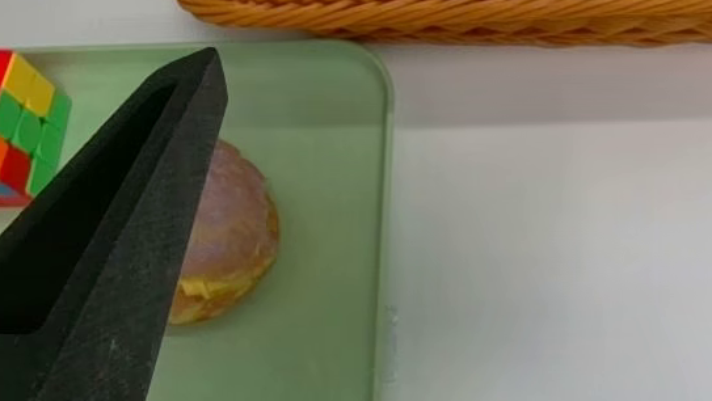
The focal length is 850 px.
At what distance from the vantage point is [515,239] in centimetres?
37.1

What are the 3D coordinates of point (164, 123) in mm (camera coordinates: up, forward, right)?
(9, 104, -22)

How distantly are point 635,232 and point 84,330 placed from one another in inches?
12.39

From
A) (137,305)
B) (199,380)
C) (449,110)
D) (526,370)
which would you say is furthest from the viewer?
(449,110)

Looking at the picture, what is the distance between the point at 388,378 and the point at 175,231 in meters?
0.268

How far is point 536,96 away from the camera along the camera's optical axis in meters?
0.394

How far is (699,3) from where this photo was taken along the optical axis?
0.300 meters

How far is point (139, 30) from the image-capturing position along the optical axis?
0.448 m

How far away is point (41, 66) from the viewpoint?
44.5 cm

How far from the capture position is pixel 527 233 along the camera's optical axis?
0.370 m

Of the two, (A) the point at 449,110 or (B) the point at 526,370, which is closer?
(B) the point at 526,370

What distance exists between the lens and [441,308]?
14.43 inches

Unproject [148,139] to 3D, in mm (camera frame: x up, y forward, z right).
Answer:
(7, 102, -23)

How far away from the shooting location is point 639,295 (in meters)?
0.351

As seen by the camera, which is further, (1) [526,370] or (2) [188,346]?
(2) [188,346]

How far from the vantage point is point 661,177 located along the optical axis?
367 millimetres

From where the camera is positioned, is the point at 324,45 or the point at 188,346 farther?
the point at 324,45

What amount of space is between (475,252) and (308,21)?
4.83 inches

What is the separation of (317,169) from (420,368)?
0.103 meters

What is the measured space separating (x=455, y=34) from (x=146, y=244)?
1.053 feet

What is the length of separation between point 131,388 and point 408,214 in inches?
11.66

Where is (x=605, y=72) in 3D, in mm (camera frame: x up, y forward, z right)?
(61, 391, 119)

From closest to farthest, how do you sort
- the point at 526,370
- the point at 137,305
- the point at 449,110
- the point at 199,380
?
the point at 137,305 → the point at 526,370 → the point at 199,380 → the point at 449,110
